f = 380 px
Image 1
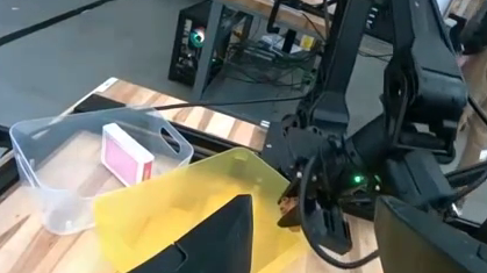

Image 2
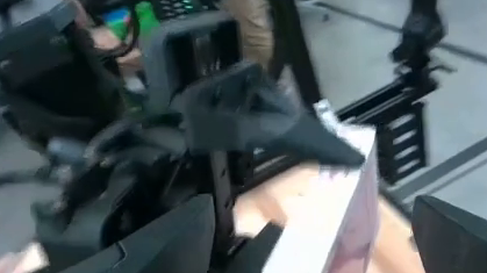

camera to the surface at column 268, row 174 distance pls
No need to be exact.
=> I'd say 29 in.
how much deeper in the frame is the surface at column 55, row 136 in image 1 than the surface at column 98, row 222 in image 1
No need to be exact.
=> by 5 in
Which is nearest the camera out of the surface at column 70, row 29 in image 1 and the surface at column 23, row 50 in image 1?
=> It's the surface at column 23, row 50 in image 1.
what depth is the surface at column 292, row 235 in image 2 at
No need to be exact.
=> It's 5 in away.
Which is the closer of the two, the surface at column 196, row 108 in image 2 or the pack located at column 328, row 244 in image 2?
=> It's the pack located at column 328, row 244 in image 2.
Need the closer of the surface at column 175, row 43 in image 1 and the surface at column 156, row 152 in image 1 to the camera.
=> The surface at column 156, row 152 in image 1, it seems.
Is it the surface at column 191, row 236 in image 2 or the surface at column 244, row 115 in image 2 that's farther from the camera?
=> The surface at column 244, row 115 in image 2 is the more distant one.
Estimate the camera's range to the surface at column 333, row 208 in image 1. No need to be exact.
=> That's 17 in.
